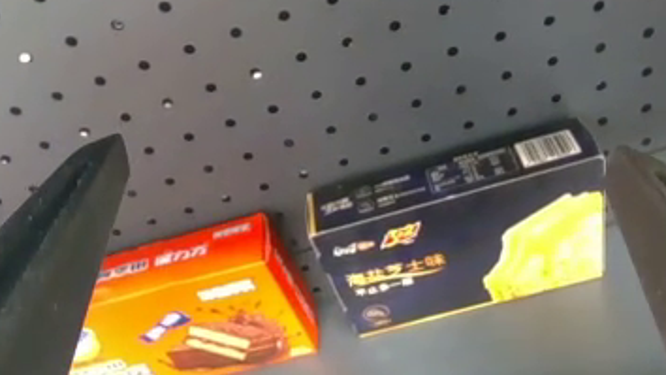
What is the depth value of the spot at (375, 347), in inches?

about 15.7 inches

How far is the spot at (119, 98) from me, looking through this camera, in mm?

about 319 millimetres

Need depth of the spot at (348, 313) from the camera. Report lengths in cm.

about 39.1 centimetres

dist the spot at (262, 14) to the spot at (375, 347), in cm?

about 22.3 centimetres

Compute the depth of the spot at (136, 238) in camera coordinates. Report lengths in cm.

about 38.8 centimetres

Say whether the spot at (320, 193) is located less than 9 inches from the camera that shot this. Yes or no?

no

